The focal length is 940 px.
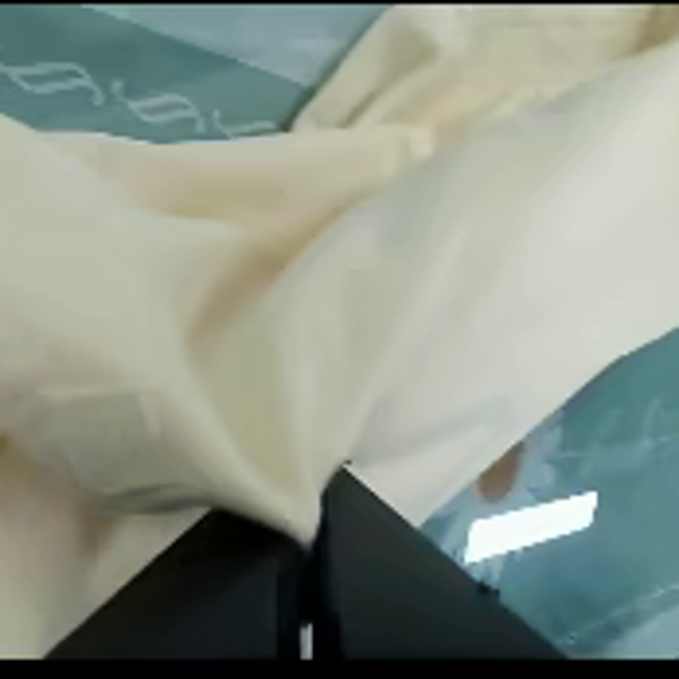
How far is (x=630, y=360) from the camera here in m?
0.534

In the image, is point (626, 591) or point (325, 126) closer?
point (325, 126)

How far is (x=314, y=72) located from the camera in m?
0.298

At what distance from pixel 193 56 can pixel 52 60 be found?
0.045 metres

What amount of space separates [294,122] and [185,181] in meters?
0.052

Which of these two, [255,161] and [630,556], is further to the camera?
[630,556]

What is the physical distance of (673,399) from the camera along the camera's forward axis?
0.601 m

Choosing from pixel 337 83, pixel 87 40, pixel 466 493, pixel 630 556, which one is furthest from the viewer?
pixel 630 556

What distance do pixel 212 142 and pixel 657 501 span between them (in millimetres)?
455

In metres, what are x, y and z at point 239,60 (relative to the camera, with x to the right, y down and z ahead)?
(-0.029, -0.081, 0.273)

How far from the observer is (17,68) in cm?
22.0

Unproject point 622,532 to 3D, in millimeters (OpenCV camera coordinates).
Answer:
(173, 119, 578)

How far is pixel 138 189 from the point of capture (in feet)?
0.810

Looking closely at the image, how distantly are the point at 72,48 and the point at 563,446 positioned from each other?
34.1cm

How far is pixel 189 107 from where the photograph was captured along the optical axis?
0.857 feet

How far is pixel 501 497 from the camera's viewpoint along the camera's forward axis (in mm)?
444

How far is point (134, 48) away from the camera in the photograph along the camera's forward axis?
0.244 metres

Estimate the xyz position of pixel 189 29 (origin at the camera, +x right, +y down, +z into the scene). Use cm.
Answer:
(-4.1, -8.5, 25.7)

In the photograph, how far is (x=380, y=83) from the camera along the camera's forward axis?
318 mm

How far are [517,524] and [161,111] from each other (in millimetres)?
294

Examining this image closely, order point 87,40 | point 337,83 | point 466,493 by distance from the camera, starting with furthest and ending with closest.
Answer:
1. point 466,493
2. point 337,83
3. point 87,40

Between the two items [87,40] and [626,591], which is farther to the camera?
[626,591]

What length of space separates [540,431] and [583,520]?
0.313ft
